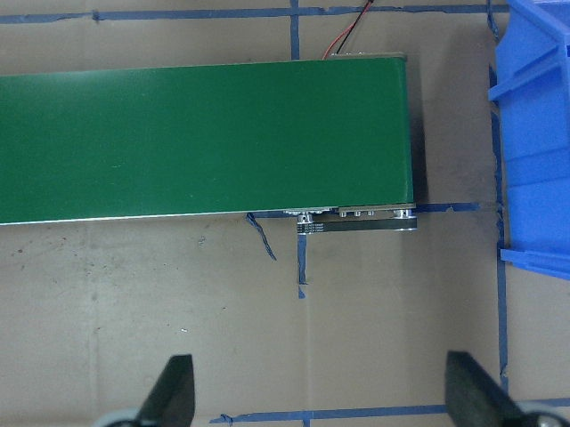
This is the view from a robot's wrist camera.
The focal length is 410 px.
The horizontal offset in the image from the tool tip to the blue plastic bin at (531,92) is 9.4 in to the right.
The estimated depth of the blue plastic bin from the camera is 16.7 in.
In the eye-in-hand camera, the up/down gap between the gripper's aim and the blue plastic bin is 6.0 in up.
